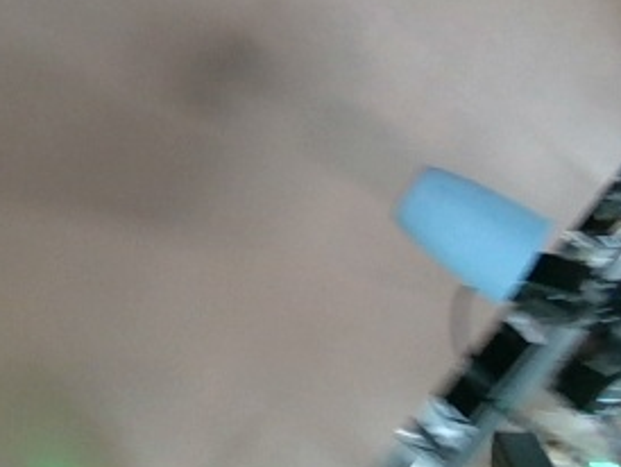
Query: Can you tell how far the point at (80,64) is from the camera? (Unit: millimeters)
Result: Roughly 648 mm
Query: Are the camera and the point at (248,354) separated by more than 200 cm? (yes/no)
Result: No
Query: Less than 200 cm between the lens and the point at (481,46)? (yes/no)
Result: Yes
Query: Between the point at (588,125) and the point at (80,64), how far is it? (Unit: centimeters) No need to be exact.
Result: Roughly 98 cm
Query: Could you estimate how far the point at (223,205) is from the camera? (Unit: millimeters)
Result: Roughly 884 mm
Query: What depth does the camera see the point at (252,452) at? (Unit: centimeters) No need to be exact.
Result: Roughly 132 cm
